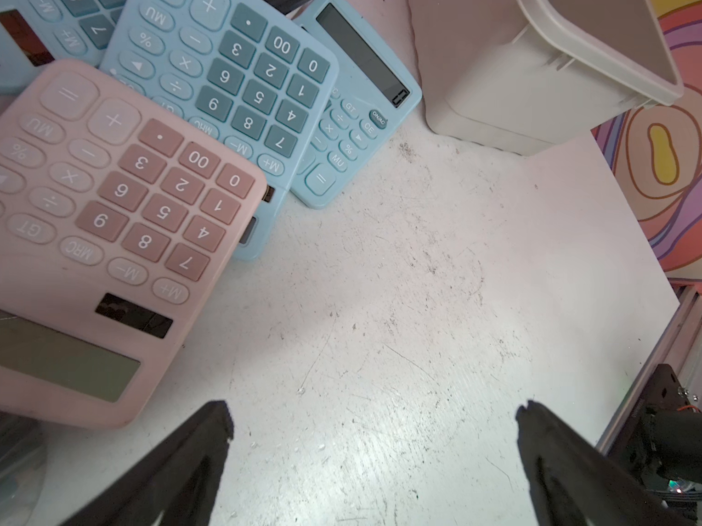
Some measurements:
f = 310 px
Query: If the photo were mistakenly rotated 180 degrees and then flipped left-to-right, which side of centre would the pale-blue calculator at [6, 24] be on, right or left?
Result: Left
Query: If the blue calculator at [205, 48] and the pink calculator at [92, 211] traded places in a tray, with the blue calculator at [205, 48] moving to where the pink calculator at [92, 211] is, which way in the image would the blue calculator at [205, 48] move, left or right?
Result: Left
Query: A person stands opposite the camera, facing it. Is 'reach left from the blue calculator at [205, 48]' the right advice for getting the pale-blue calculator at [6, 24]?
Result: No
